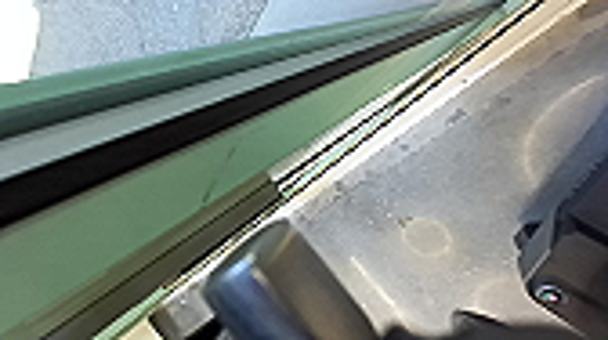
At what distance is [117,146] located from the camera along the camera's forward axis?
4.88 inches

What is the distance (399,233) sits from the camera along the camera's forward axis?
1254 mm

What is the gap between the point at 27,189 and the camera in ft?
0.333

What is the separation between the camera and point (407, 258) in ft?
4.226

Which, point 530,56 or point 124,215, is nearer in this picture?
point 124,215

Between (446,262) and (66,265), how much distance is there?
4.143 feet

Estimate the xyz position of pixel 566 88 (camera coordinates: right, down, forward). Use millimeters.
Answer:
(643, -200, 798)

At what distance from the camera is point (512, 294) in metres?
1.099

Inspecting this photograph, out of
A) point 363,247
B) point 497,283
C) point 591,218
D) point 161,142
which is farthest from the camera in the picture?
point 363,247

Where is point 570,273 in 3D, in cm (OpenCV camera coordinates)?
(62.5, 24.2, 76.5)

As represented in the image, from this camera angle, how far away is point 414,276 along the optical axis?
1306mm

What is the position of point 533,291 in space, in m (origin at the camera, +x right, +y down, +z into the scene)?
(0.562, 0.296, 0.796)

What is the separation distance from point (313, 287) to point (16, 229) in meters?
0.100

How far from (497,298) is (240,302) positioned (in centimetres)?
129.7

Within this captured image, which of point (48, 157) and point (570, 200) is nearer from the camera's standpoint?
point (48, 157)

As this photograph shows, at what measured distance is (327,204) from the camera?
1.404 m

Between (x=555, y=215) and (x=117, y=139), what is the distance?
94.2cm

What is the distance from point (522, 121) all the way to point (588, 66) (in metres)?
0.176

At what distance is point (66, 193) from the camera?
0.110 metres

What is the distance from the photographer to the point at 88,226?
0.419 feet

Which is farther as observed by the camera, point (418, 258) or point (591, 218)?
point (418, 258)

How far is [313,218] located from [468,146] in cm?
74.6

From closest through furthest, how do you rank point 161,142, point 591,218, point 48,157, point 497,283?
point 48,157, point 161,142, point 591,218, point 497,283
